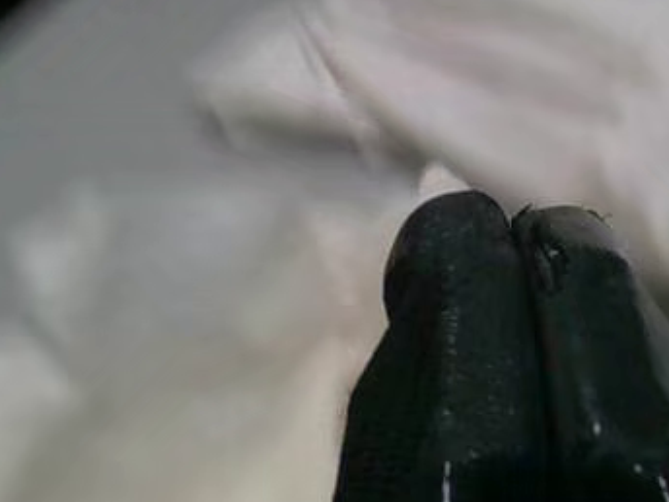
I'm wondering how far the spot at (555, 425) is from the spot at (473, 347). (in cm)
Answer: 0.9 centimetres
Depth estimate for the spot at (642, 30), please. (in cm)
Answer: 19.2 centimetres
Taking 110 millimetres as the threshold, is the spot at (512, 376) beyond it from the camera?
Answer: No
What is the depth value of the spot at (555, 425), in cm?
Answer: 6.0 centimetres
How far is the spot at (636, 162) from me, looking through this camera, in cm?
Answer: 15.4 centimetres
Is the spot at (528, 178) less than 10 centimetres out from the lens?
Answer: No
